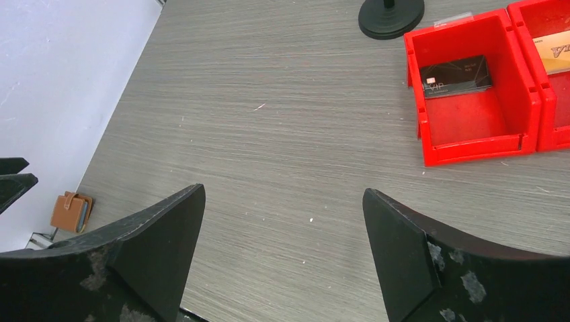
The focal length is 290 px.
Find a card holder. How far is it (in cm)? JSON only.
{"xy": [74, 204], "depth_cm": 63.0}
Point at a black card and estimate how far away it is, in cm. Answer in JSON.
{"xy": [460, 76], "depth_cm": 42.2}
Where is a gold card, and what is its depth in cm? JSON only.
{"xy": [552, 43], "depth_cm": 38.3}
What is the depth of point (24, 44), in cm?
62.0
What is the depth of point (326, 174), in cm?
45.5
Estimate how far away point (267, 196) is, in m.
0.48
